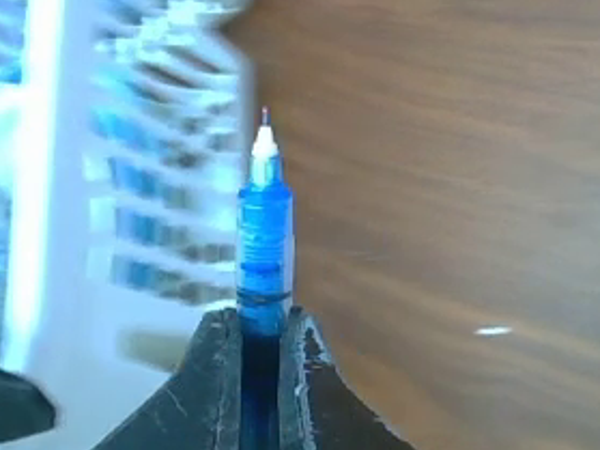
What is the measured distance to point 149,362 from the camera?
0.37 metres

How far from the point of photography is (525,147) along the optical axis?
1.223 feet

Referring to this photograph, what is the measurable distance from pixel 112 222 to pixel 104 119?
0.154ft

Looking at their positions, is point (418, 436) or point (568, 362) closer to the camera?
point (568, 362)

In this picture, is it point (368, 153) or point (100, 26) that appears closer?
point (100, 26)

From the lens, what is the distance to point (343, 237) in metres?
0.43

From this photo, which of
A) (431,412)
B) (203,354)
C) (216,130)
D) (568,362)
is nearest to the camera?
(203,354)

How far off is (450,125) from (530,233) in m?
0.07

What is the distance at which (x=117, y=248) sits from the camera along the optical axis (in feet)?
1.18

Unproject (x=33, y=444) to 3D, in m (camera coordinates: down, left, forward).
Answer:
(0.082, 0.100, 0.313)

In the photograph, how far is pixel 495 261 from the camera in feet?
1.21

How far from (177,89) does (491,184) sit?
0.574 ft

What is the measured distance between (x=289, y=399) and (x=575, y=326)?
0.853 feet

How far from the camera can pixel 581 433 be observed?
12.77 inches

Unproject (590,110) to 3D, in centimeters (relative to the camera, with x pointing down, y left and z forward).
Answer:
(-4.8, -12.1, 35.8)

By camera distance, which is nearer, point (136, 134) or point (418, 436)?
point (418, 436)

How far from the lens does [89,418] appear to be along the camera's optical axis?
0.34 m

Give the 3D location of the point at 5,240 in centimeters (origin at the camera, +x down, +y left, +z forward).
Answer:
(0.8, 16.6, 47.1)

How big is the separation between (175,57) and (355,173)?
117mm

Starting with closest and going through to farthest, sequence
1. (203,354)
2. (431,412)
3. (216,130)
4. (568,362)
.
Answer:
1. (203,354)
2. (568,362)
3. (431,412)
4. (216,130)

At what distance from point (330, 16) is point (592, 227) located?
205 millimetres

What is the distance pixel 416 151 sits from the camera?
16.24 inches

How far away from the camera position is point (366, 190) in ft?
1.40
